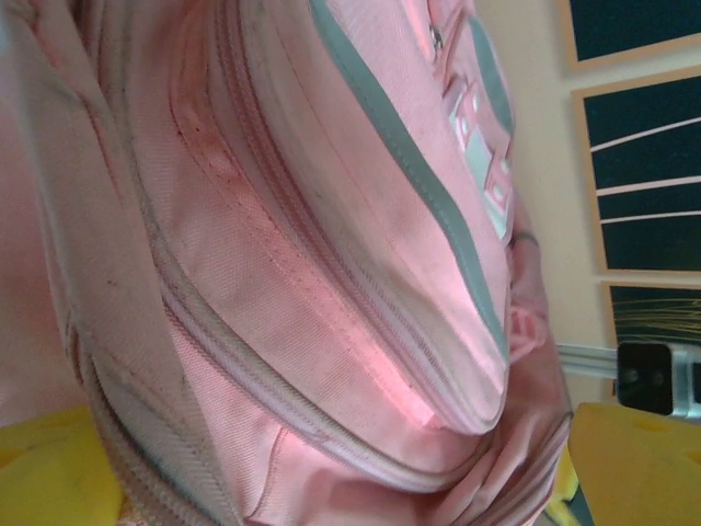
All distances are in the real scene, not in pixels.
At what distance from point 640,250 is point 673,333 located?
0.227 metres

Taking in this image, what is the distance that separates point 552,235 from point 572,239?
2.8 cm

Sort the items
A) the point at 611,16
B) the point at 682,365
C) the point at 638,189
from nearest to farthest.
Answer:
the point at 682,365, the point at 611,16, the point at 638,189

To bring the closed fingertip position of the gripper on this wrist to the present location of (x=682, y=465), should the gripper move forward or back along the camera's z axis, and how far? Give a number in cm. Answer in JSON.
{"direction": "back", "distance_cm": 2.8}

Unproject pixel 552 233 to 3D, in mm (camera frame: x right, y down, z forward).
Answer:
(305, -47, 645)

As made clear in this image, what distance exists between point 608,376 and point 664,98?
583 mm

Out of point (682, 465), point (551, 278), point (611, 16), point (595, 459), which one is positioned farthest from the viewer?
point (551, 278)

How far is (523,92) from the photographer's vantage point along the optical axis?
0.481 metres

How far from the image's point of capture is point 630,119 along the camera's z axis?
0.469 m

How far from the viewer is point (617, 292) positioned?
27.46 inches

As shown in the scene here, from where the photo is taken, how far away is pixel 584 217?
0.599 m

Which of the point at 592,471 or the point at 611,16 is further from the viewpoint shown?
the point at 611,16

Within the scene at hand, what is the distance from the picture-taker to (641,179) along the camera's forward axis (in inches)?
20.53

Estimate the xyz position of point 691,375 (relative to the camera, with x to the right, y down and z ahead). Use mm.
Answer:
(189, 60, 236)

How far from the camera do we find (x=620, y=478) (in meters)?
0.078

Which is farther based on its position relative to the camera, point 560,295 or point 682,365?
point 560,295

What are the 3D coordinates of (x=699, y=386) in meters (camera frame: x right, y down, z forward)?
(0.192, 0.066, 0.234)

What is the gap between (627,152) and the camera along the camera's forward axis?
501mm

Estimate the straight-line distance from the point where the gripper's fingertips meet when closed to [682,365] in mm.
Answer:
237

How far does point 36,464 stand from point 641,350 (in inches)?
11.86

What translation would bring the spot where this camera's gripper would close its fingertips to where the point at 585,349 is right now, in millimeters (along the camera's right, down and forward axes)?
(473, 133, 768)

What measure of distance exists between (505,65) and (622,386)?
350 millimetres

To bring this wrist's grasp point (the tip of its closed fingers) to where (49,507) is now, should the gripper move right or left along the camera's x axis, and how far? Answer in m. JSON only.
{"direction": "left", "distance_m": 0.048}

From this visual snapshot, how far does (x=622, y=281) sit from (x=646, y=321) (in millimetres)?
117

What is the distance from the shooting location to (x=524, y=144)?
0.535 metres

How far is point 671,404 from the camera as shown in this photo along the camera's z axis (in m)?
0.239

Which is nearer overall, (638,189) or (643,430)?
(643,430)
